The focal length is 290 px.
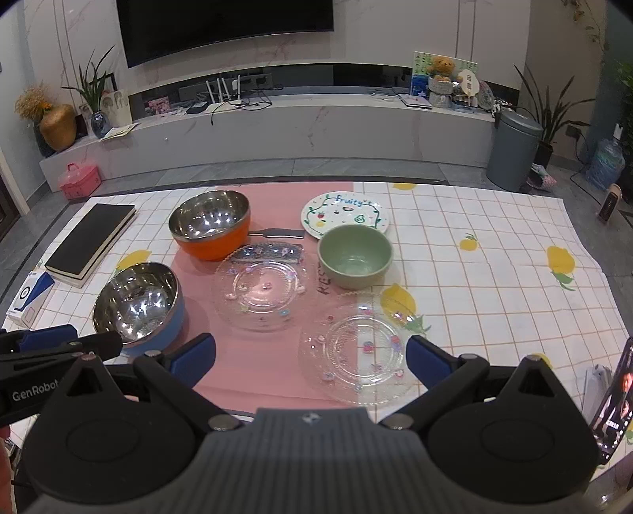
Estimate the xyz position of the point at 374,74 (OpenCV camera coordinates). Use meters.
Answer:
(0.347, -1.090, 1.405)

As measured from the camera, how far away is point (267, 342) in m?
0.345

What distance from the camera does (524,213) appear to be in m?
0.506

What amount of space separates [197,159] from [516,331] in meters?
1.660

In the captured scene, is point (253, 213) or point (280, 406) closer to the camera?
point (280, 406)

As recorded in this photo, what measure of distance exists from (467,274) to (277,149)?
4.315 feet

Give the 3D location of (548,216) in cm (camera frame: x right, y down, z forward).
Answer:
(52.3, -11.0, 49.8)

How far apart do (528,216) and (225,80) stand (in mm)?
1584

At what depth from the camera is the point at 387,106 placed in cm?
128.4

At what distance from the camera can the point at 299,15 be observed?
105.7cm

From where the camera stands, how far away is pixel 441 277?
402 mm

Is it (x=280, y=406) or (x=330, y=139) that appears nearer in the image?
(x=280, y=406)

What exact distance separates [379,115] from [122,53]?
1613 mm

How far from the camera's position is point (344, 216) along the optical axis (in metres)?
0.497

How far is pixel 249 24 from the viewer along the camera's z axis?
109.1 cm

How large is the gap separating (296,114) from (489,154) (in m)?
1.087

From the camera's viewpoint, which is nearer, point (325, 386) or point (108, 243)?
point (325, 386)

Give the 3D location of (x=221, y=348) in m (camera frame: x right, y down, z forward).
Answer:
(-0.111, 0.100, 0.340)

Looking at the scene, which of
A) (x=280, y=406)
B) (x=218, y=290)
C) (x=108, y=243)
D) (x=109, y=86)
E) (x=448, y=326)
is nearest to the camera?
(x=280, y=406)

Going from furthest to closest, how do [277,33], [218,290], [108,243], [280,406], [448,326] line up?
[277,33] > [108,243] > [218,290] > [448,326] > [280,406]

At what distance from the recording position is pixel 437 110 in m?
1.277

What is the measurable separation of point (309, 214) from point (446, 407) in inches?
17.90

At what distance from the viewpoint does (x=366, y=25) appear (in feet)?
3.761
